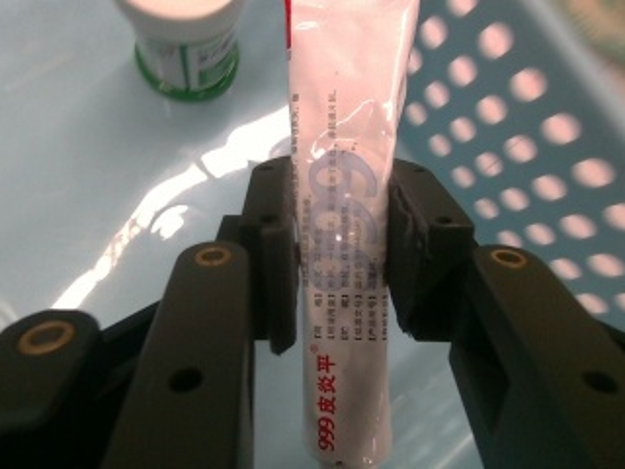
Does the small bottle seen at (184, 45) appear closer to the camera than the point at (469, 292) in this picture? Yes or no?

No

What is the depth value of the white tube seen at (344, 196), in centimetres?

9.0

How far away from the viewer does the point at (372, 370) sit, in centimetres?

9.7

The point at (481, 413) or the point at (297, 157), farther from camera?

point at (297, 157)

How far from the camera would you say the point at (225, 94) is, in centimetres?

17.0

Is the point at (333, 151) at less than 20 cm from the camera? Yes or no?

Yes

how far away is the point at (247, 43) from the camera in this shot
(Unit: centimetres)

17.4

